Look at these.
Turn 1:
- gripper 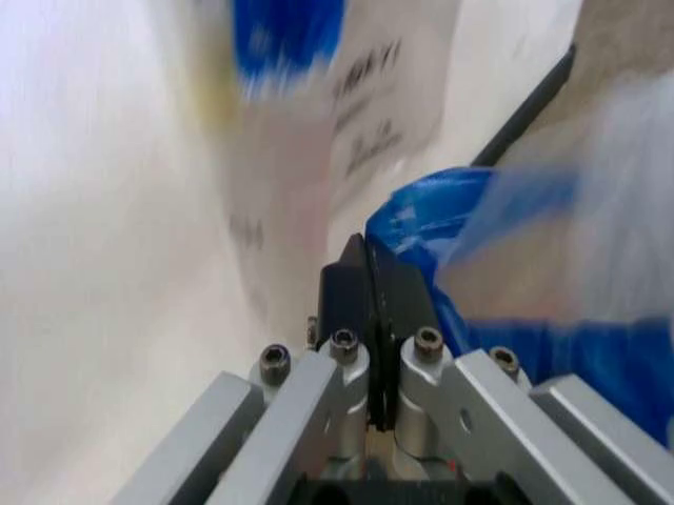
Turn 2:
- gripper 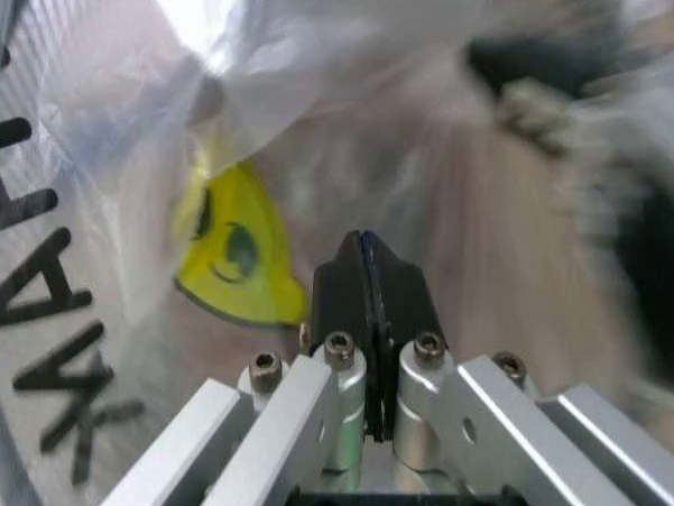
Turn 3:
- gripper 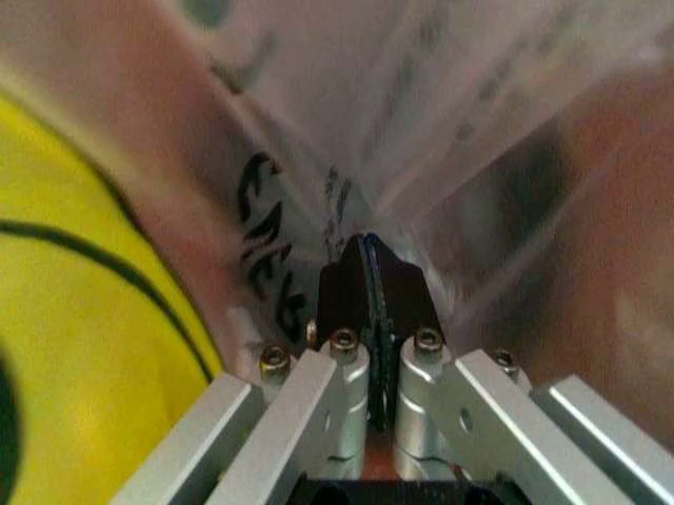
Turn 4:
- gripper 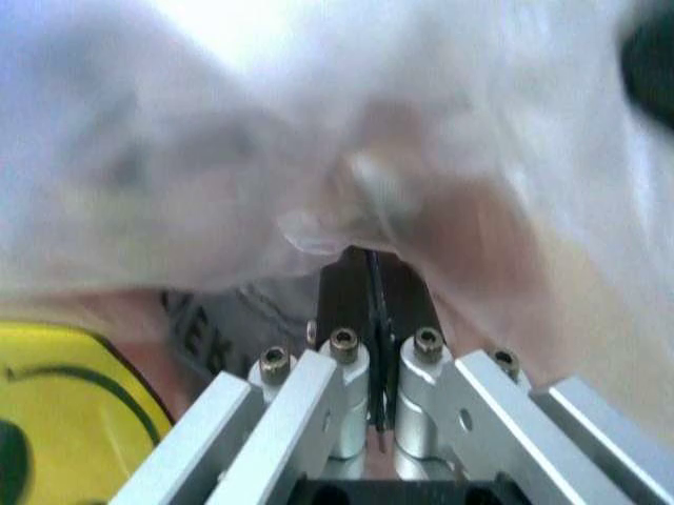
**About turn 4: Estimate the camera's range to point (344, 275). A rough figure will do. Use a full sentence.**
The z-distance from the camera to point (344, 275) is 5 inches.

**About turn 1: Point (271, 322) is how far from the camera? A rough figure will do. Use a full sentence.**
Point (271, 322) lies at roughly 15 inches from the camera.

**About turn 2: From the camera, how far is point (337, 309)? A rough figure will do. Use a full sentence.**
Seen from the camera, point (337, 309) lies at a depth of 4 inches.

